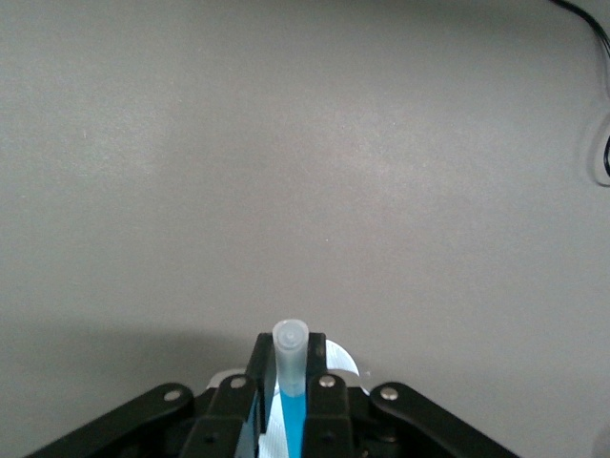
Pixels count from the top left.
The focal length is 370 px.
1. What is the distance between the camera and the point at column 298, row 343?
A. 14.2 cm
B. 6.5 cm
A.
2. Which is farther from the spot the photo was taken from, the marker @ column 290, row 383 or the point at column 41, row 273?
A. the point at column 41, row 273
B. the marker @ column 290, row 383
A.
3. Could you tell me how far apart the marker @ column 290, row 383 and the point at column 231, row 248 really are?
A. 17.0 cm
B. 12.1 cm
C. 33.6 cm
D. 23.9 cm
A.
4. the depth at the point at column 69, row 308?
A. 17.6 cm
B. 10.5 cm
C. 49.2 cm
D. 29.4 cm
D.
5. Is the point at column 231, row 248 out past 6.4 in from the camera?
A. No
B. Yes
B.
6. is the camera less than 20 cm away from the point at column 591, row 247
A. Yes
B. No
B.
